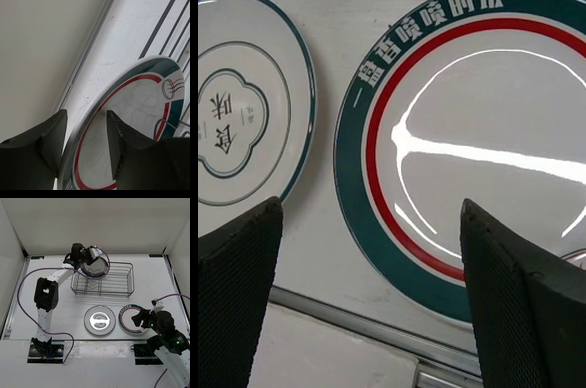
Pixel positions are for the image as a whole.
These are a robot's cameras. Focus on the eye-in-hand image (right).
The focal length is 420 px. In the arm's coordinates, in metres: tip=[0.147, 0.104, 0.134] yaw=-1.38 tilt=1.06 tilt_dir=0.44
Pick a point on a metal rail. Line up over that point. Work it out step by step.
Metal rail: pixel (355, 317)
Spot straight below the gripper: (457, 210)
Offset right in the image ≈ -0.073 m
Offset up in the image ≈ -0.072 m
Image right, in the arm's axes = (cos(yaw), sin(yaw)) = (cos(-1.38), sin(-1.38)) = (0.190, -0.982)
Image up, in the arm's axes = (-sin(yaw), cos(yaw)) = (0.982, 0.190)
Move = offset right × image right + offset up × image up = -0.073 × (0.190, -0.982) + (-0.072) × (0.982, 0.190) = (-0.085, 0.058) m
Target = tip + move = (0.147, 0.104) + (-0.085, 0.058) = (0.062, 0.162) m
Length of the move = √((-0.085)² + 0.058²) = 0.103 m
Lined up before moving (within 0.02 m)? 0.103 ≥ 0.02, so no
